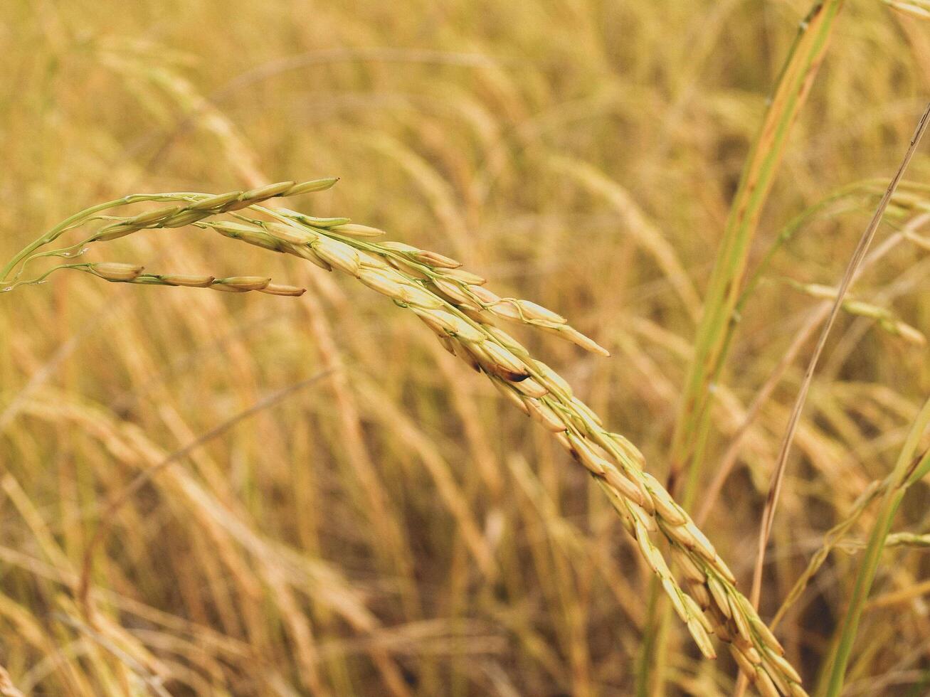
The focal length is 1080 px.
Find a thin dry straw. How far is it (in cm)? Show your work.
Position in the image: (166, 463)
Edge pixels: (77, 585), (330, 370)
Size in the image = √((330 - 77)² + (585 - 370)²) = 332 px
Real size ≈ 9.5 cm
Distance from the camera = focal length · real size / size in the image = 1080 · 9.5 / 332 = 30.9 cm
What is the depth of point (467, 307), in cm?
21.2
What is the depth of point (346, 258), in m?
0.211
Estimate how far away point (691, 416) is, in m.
0.276
